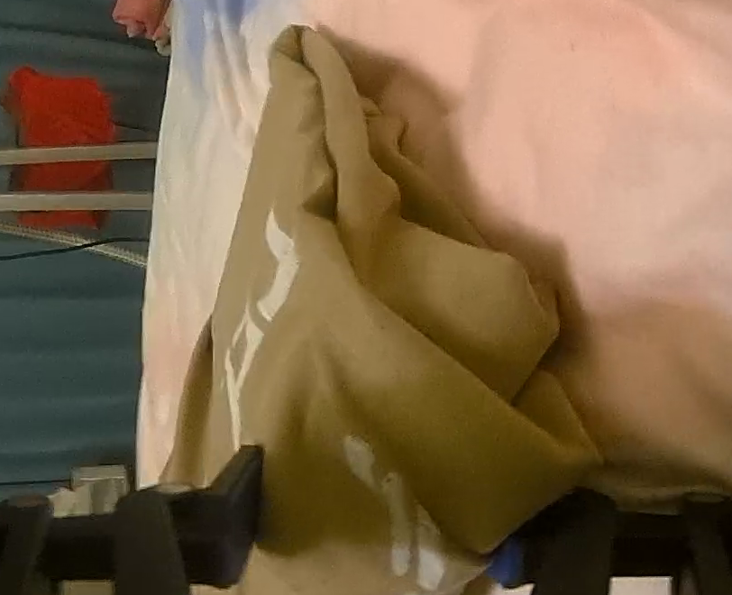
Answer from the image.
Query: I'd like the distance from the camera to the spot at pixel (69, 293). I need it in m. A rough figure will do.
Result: 1.61 m
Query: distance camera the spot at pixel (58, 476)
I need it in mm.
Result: 1842 mm
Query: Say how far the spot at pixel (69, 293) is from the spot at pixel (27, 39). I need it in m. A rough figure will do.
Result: 0.65 m
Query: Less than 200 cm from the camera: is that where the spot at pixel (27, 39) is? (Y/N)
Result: Y
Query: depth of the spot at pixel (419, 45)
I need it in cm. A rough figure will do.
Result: 17 cm
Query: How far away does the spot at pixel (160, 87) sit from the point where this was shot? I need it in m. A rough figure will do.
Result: 1.45 m
